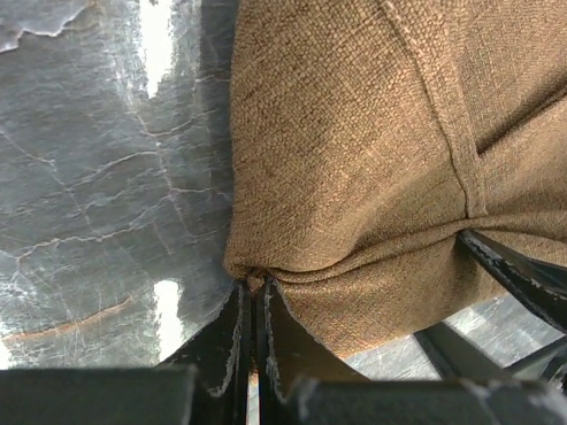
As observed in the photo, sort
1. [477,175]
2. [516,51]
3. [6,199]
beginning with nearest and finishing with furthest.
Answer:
1. [6,199]
2. [516,51]
3. [477,175]

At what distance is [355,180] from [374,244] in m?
0.037

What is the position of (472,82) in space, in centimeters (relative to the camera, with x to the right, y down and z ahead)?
(6.3, -4.4, 15.6)

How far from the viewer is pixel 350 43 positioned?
118 mm

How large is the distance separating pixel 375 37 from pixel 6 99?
0.089 meters

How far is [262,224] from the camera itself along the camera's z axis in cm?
13.7

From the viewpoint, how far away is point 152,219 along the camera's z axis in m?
0.119

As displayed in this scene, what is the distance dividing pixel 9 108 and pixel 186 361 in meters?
0.061

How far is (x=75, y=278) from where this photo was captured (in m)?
0.116

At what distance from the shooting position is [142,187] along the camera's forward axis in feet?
0.370

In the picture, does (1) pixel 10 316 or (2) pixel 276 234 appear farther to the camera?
(2) pixel 276 234

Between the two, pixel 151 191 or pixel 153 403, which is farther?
pixel 151 191

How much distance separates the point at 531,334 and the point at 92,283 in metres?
0.358

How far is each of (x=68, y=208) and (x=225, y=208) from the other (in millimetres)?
43

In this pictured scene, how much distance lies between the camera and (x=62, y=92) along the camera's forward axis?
3.61 inches

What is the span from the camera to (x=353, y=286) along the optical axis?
0.547 feet

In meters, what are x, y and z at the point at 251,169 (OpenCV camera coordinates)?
(-0.009, -0.012, 0.127)

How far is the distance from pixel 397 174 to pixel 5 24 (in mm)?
121

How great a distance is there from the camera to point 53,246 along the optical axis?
0.108m

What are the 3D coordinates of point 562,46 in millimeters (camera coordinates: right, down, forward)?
(102, -60, 171)

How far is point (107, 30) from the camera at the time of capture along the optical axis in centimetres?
9.0

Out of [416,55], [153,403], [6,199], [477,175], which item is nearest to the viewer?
[153,403]
